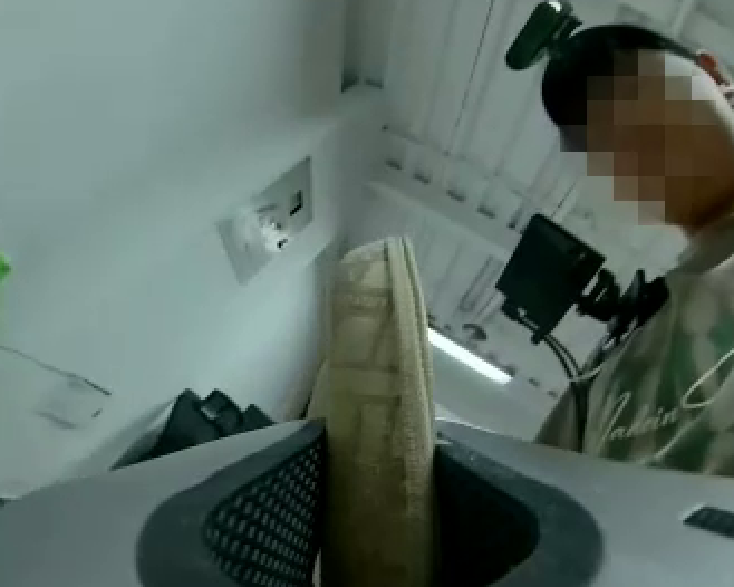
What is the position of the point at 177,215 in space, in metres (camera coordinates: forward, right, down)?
(1.226, -0.764, -0.304)

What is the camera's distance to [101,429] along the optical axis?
131.9 centimetres

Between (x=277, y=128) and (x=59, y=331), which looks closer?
(x=59, y=331)

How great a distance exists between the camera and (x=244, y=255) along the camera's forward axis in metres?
1.572

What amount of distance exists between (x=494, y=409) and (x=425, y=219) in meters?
2.330

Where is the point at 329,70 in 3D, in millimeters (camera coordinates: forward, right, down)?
(1576, -201, -1193)

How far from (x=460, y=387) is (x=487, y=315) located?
1.133 meters

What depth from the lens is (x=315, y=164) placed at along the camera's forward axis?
1658mm

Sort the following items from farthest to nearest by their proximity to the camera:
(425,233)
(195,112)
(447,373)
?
(447,373) → (425,233) → (195,112)

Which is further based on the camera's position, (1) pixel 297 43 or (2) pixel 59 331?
(1) pixel 297 43

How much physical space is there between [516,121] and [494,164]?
0.994ft

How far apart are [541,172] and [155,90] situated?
185.9cm

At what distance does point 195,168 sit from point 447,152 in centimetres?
145.0

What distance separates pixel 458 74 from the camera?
1.536 metres

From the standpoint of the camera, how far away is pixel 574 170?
61.40 inches

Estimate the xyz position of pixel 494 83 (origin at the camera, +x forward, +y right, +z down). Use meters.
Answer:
(1.472, 0.657, -1.055)

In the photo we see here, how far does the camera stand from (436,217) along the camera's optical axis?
218.7 centimetres

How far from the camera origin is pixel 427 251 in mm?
2707

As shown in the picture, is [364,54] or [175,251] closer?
[175,251]

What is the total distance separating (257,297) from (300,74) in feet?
4.027

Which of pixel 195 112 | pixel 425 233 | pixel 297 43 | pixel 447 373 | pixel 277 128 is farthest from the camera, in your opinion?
pixel 447 373

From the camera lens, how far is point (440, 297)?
120.51 inches

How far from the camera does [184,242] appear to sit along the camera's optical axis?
1.224 meters
